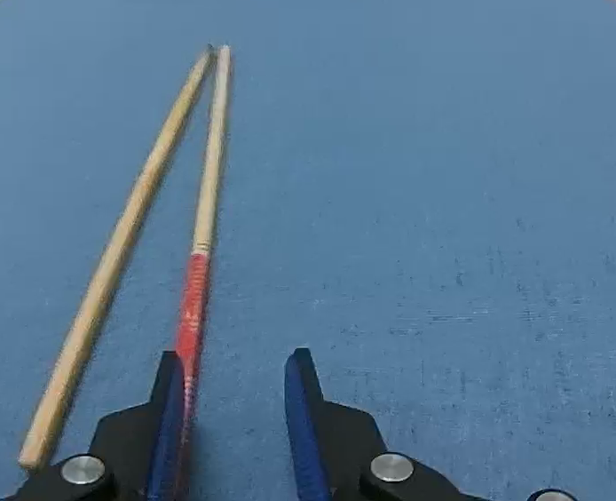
[request] Which is the far one, the spot at (251, 20) or the spot at (68, 115)?
[reply] spot at (251, 20)
[request] At what distance from the camera does the spot at (517, 7) appear in mm?
[reply] 300
[request] Which is farther from the spot the photo was taken from, the spot at (601, 17) or the spot at (79, 307)?
[reply] spot at (601, 17)
